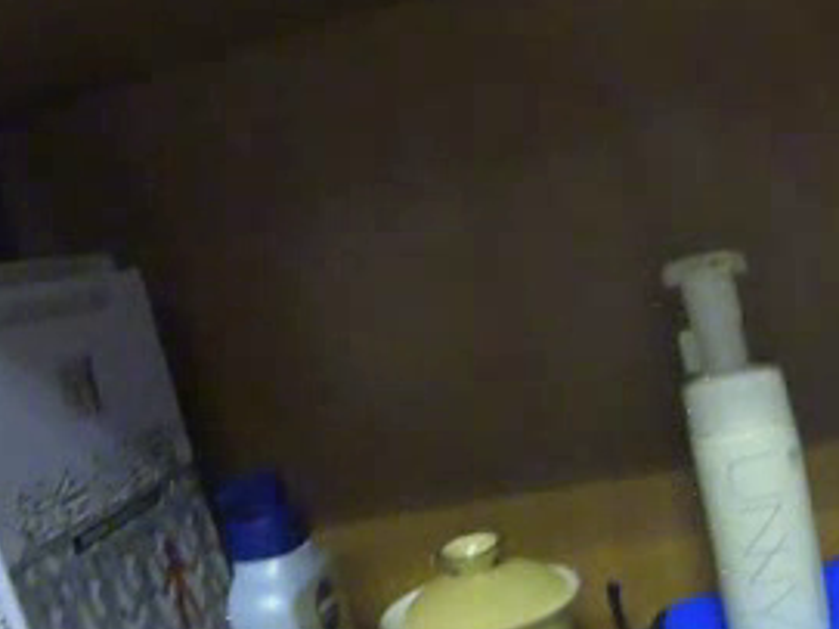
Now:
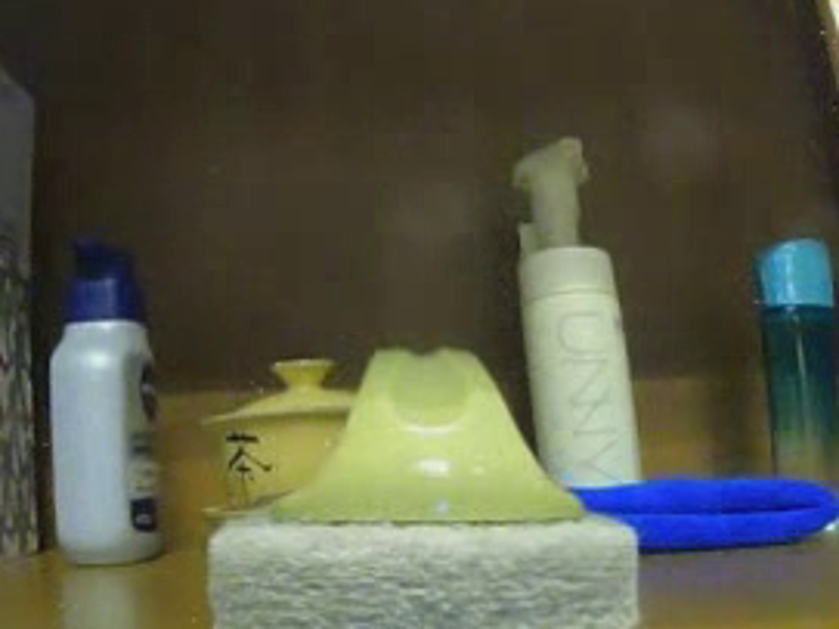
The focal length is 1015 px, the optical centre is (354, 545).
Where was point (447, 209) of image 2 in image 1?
[610, 271]
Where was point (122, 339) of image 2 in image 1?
[289, 576]
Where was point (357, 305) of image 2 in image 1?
[540, 409]
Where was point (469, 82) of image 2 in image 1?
[606, 120]
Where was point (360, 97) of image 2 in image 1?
[487, 164]
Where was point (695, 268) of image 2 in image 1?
out of view
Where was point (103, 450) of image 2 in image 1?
out of view
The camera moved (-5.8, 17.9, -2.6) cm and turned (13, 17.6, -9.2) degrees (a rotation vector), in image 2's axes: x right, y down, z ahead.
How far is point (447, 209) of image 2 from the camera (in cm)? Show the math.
Match in image 1: (610, 271)
Lens distortion: too large to triangulate
Depth ≈ 50.3 cm
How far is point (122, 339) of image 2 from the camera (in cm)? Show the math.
Match in image 1: (289, 576)
Lens distortion: too large to triangulate
Depth ≈ 38.7 cm
